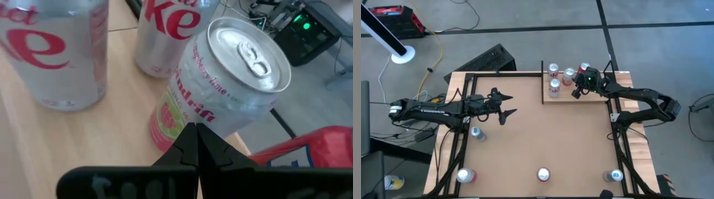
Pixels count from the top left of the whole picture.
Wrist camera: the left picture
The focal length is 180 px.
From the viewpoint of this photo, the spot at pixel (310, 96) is 71 in away.
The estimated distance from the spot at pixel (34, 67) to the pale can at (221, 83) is 4 in.
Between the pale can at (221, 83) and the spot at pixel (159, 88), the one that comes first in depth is the pale can at (221, 83).
